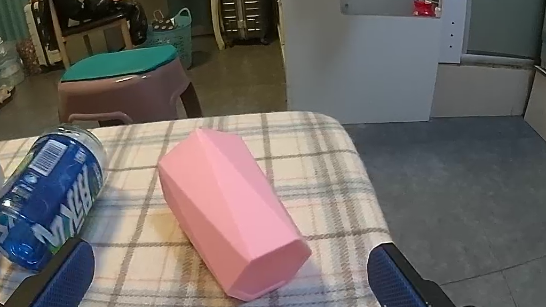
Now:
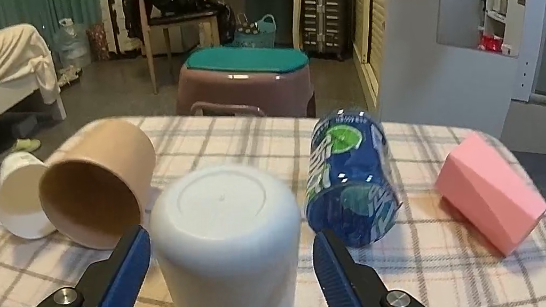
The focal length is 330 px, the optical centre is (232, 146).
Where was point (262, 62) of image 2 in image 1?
[134, 64]
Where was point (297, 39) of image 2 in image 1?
[217, 29]
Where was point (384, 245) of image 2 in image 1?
hidden
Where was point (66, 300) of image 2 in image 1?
on the gripper
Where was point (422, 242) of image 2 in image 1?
[135, 270]
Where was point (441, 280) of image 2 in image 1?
out of view
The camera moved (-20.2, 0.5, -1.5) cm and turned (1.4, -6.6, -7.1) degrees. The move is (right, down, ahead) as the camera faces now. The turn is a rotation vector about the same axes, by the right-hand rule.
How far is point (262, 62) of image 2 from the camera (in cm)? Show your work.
Match in image 1: (134, 64)
Lens distortion: too large to triangulate
Estimated depth ≈ 76.9 cm
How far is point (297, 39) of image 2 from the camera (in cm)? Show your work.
Match in image 1: (217, 29)
Lens distortion: too large to triangulate
Estimated depth ≈ 221.5 cm
